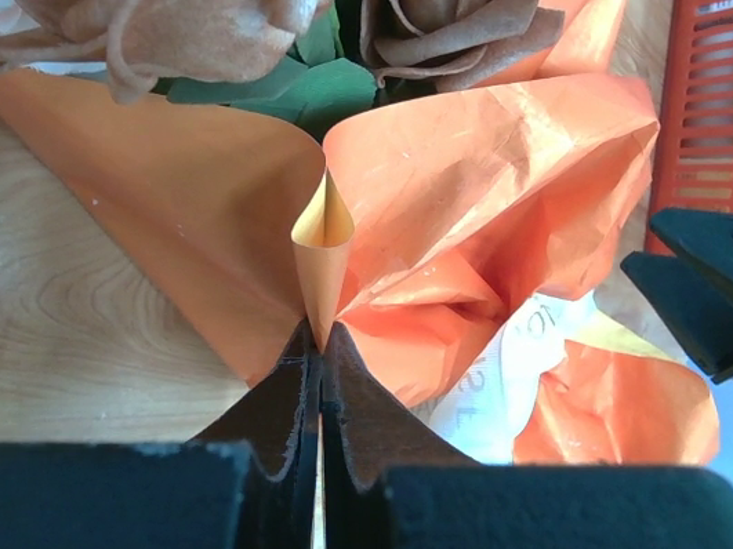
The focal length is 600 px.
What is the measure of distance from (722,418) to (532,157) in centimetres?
73.2

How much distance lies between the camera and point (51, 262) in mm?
139

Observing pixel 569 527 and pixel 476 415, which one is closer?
pixel 569 527

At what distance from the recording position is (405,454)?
7.6cm

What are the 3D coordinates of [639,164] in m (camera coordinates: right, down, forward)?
(0.080, -0.033, 0.181)

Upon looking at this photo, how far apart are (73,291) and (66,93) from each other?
50mm

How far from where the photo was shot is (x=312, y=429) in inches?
3.50

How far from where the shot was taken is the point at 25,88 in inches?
4.71

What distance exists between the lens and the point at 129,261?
0.156m

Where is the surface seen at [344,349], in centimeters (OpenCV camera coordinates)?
(-0.5, 1.5, 12.1)

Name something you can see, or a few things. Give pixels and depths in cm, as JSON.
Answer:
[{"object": "orange paper", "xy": [476, 189], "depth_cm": 14.7}]

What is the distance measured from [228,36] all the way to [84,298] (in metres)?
0.088

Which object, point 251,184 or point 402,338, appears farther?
point 402,338

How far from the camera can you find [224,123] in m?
0.129

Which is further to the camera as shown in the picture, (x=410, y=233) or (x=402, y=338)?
(x=402, y=338)

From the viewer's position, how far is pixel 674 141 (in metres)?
0.530

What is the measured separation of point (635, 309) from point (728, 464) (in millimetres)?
349

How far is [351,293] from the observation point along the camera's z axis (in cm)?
14.1
